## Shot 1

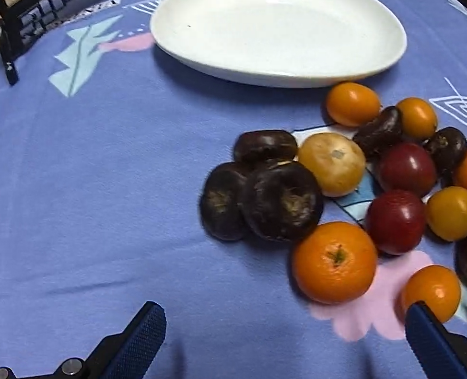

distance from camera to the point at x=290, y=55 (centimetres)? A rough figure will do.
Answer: about 25 cm
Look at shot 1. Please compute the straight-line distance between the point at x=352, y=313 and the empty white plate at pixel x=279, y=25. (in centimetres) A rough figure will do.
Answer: about 28 cm
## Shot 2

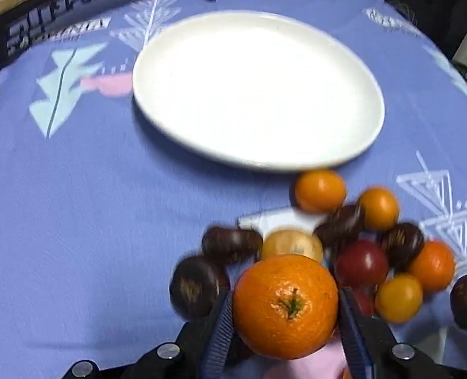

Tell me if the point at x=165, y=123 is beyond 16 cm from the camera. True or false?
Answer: true
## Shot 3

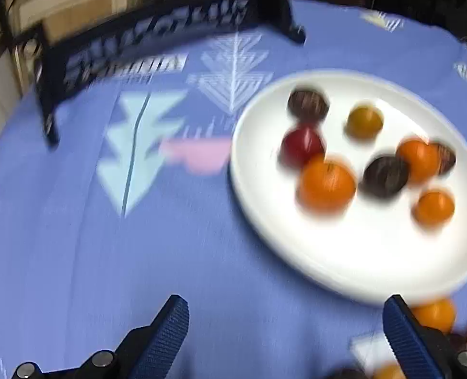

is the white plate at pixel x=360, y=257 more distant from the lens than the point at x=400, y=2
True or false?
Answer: false
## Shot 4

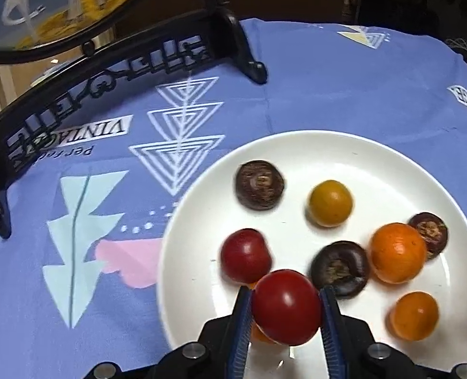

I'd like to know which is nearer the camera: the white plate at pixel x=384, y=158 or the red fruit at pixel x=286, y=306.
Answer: the red fruit
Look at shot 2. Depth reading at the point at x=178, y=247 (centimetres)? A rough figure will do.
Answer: about 21 cm
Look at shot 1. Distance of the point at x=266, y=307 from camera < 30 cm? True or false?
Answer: true
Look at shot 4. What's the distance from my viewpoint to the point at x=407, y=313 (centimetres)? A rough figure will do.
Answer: about 16 cm
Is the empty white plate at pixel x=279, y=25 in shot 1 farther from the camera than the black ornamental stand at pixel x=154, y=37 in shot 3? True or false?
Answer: false
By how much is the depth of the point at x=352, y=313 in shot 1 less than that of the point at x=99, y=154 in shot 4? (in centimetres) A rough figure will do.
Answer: 17 cm
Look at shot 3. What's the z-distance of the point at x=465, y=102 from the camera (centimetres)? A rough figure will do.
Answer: about 33 cm
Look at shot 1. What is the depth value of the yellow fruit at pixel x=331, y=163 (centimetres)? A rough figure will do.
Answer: about 16 cm
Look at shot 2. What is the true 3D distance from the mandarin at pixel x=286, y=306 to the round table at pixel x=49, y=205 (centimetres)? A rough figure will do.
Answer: about 22 cm
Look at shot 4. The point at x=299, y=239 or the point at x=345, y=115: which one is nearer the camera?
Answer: the point at x=299, y=239
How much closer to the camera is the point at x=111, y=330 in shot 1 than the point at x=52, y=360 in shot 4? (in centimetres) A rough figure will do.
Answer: 4 cm
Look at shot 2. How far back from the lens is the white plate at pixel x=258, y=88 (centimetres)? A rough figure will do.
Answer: about 30 cm
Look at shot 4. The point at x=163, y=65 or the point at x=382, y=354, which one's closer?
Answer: the point at x=382, y=354
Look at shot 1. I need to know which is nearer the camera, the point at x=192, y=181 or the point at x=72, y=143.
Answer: the point at x=192, y=181
